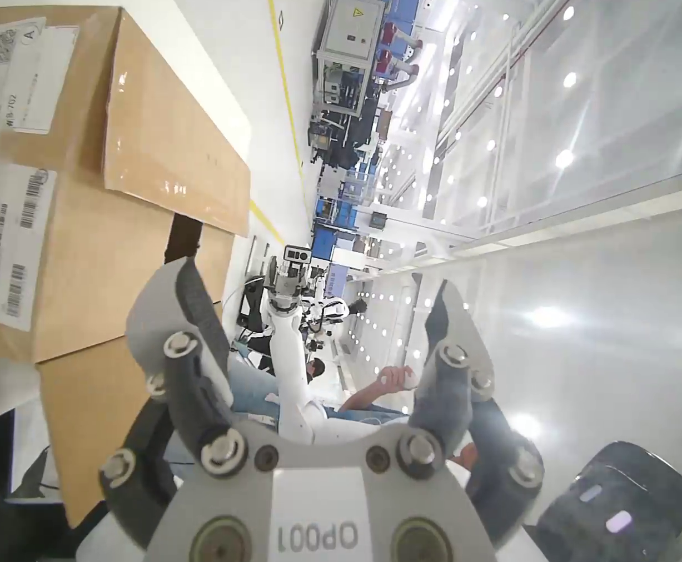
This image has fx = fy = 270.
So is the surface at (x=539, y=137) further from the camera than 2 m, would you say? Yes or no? yes
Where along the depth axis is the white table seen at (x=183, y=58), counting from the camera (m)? about 0.42 m
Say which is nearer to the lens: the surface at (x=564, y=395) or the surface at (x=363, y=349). the surface at (x=564, y=395)
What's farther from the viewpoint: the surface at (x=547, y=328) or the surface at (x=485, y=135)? the surface at (x=485, y=135)
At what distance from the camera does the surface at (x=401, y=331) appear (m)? about 7.51 m
